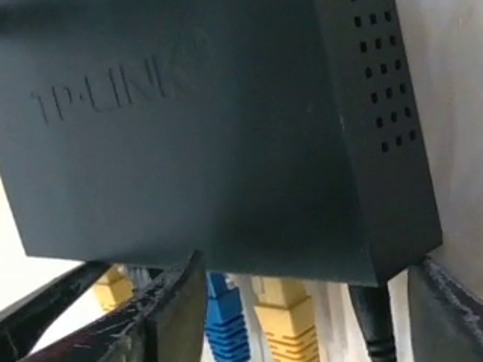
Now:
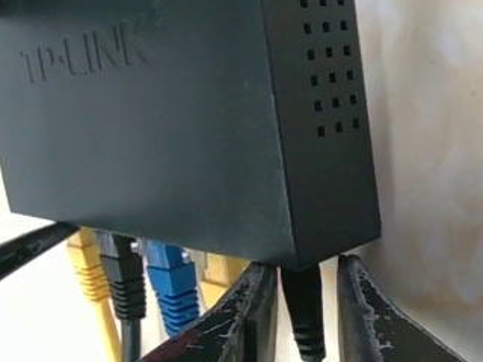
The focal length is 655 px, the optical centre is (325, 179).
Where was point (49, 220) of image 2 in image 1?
[76, 261]
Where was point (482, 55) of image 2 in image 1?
out of view
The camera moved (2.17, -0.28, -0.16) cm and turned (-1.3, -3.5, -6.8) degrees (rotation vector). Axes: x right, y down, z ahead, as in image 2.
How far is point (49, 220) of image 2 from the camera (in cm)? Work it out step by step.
Same point in image 1: (76, 261)
Lens distortion: small
Corrected for the turn = (76, 261) rotated by (1.3, 3.5, 6.8) degrees = (114, 217)
Parallax in x = 114 - 49 = 65 px
Pixels from centre = 114 - 325 = -211 px
Depth = (focal length × move right - pixels from centre × move ahead) / parallax = (655 × 2.17 - (-211) × (-0.16)) / 65 = (1421.35 - 33.76) / 65 = 1387.59 / 65 = 21.3 cm
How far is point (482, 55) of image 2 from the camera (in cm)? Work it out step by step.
Same point in image 1: out of view, so can't triangulate
Depth ≈ 11.6 cm
